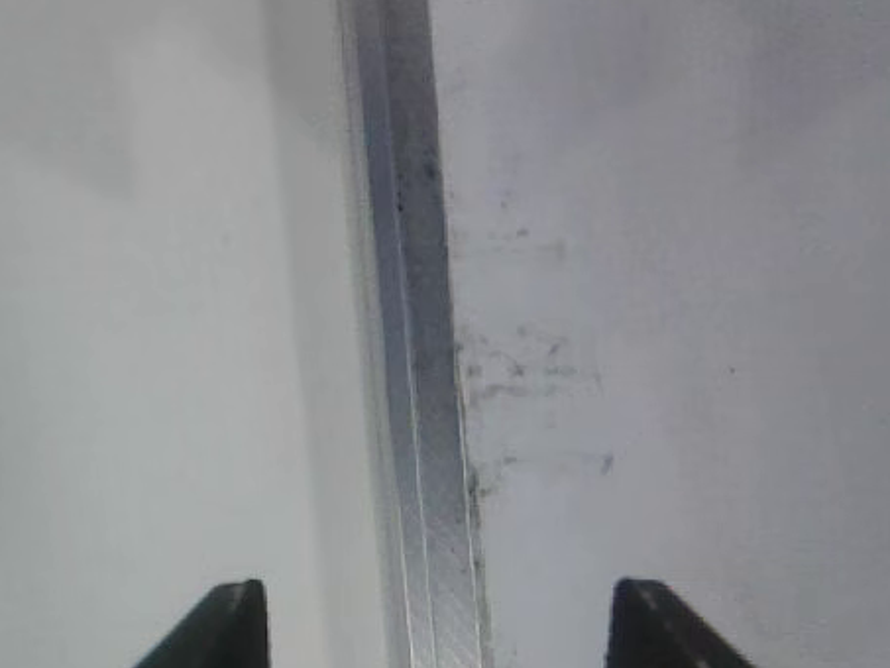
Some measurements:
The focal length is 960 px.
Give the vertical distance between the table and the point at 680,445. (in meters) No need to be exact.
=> 0.00 m.
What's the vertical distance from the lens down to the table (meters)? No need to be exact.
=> 0.20 m.
